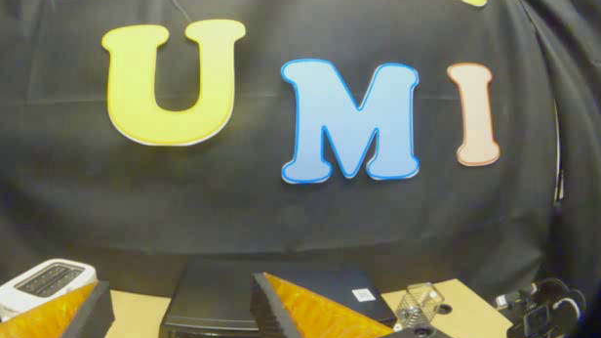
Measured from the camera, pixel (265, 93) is 70.2 centimeters away.
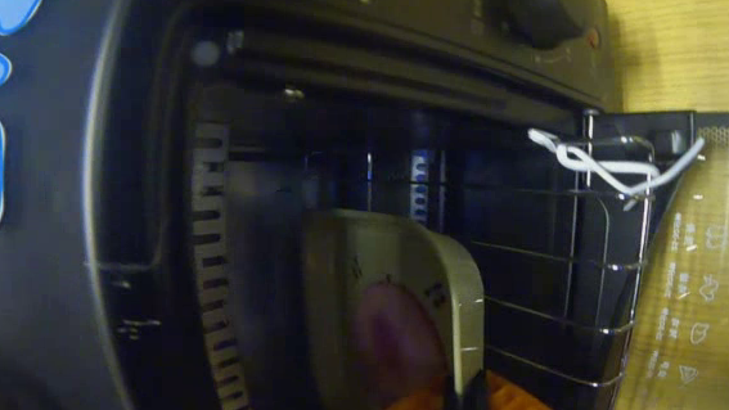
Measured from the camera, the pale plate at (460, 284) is 13.5 centimeters away.
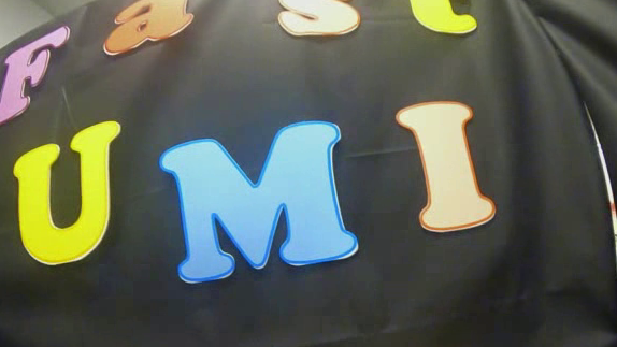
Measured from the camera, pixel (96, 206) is 59.7 centimeters away.
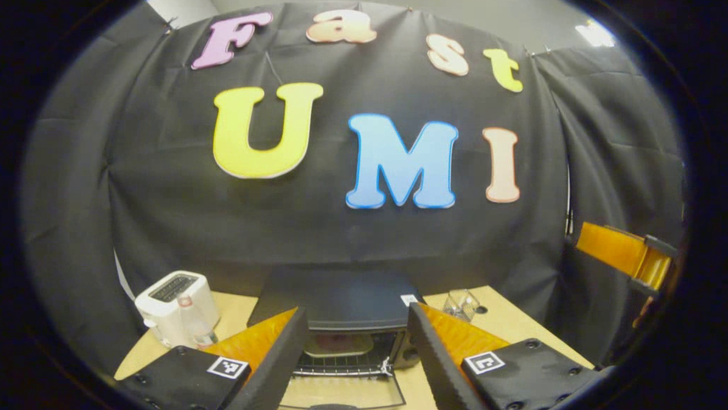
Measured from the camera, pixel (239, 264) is 63.5 centimeters away.
